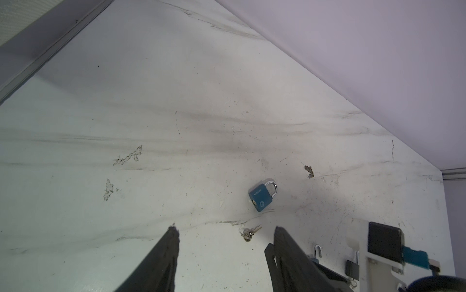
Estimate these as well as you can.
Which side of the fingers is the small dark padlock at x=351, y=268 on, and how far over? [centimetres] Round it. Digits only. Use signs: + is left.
-27
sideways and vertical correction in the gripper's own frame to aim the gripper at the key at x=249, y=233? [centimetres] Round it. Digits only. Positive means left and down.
[-4, 19]
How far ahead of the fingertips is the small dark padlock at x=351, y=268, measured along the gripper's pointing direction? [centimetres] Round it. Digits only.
14
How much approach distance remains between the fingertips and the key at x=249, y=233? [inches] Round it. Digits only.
6
